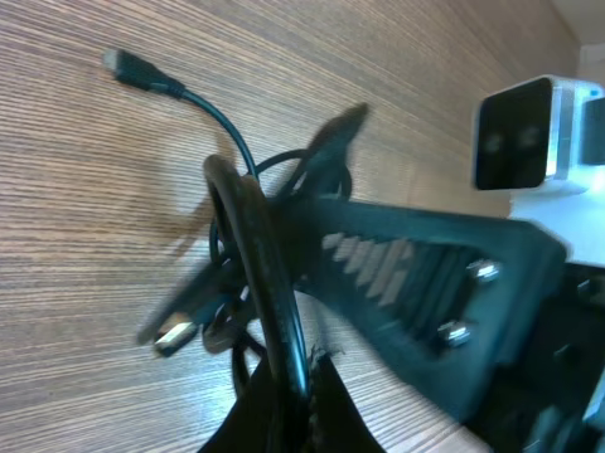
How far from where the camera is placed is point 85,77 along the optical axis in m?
0.208

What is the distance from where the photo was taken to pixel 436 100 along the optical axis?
433 millimetres

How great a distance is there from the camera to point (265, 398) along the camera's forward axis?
6.9cm

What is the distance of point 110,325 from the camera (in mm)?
233

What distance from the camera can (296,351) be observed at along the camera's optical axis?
79mm

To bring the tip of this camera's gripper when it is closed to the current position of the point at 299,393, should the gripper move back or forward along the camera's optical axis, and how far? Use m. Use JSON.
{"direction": "back", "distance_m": 0.020}

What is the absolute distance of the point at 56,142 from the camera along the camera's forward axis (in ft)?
0.666

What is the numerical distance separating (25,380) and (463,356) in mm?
214

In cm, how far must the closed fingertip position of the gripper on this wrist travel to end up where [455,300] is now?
5.6

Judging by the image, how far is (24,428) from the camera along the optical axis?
210 millimetres

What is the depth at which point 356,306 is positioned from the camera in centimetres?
12.3

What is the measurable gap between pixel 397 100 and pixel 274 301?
0.348 m

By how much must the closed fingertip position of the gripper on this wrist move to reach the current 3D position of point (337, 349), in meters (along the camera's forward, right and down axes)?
(0.278, 0.033, 0.078)

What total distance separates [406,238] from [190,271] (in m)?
0.175

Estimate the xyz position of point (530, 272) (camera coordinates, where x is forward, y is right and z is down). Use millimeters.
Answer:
(121, 67, 14)

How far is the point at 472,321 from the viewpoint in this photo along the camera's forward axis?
12.0cm

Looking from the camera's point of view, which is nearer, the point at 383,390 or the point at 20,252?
the point at 20,252

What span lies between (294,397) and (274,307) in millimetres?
17

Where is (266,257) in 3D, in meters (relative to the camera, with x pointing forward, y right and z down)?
(0.085, -0.007, 0.006)

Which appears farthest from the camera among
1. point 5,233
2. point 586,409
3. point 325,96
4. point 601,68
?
point 601,68

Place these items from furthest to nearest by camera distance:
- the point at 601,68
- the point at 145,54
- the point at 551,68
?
the point at 601,68 → the point at 551,68 → the point at 145,54

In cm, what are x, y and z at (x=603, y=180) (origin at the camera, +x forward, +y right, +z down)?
(13.4, 9.9, -1.5)

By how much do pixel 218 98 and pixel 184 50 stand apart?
3.4cm

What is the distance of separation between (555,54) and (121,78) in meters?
0.679

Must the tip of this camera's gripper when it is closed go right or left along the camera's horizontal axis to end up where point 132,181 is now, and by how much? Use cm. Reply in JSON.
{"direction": "left", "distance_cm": 9.5}

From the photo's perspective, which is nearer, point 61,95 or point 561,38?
point 61,95

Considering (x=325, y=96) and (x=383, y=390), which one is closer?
(x=325, y=96)
